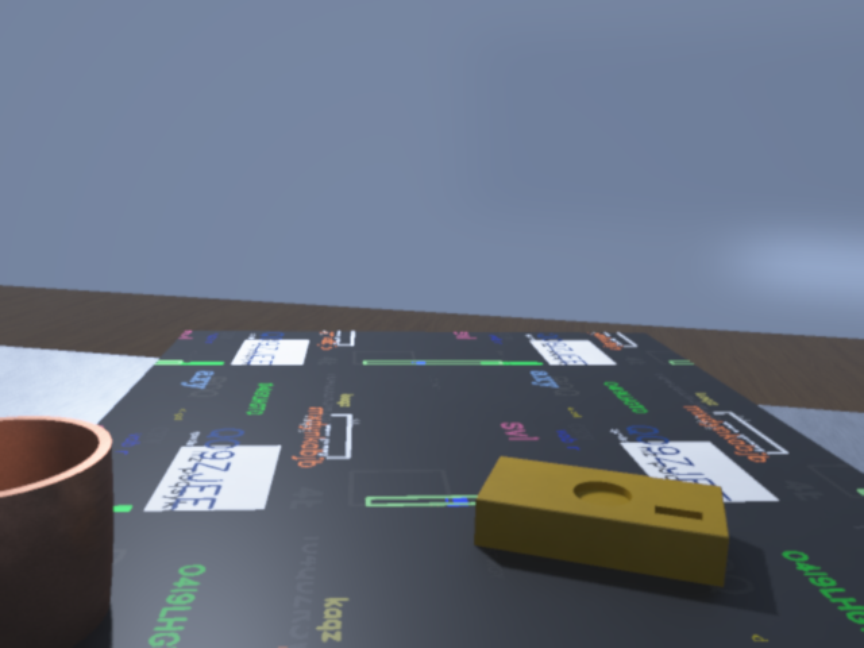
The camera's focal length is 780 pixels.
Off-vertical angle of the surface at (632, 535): 0°
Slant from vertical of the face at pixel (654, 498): 90°
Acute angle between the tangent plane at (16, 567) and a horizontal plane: 87°
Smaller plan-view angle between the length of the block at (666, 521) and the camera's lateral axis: 17°
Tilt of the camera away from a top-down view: 78°
